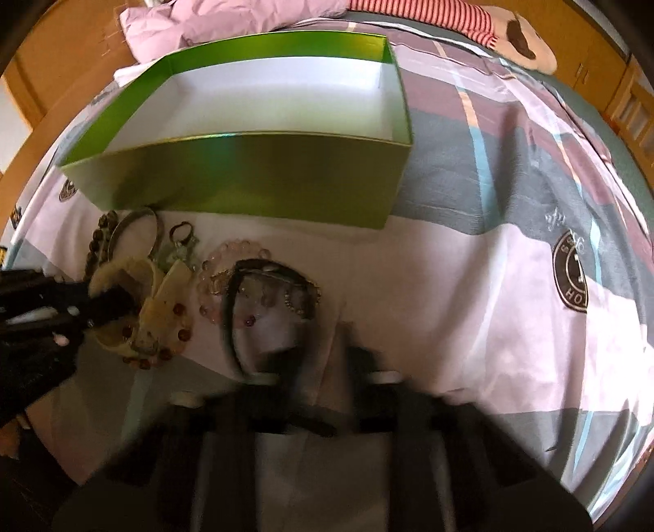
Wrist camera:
Q1. Find the depth of the open green box located at (245, 180). Reply in plain English.
A1. Depth: 0.132 m.

Q2. Give the depth of the patchwork sheet located at (510, 266) relative to the camera. Reply in plain English.
A2. Approximately 0.138 m.

Q3. Find the distance between the open green box located at (245, 180) and the patchwork sheet located at (510, 266). Reply in plain English.
A3. Close to 0.179 m.

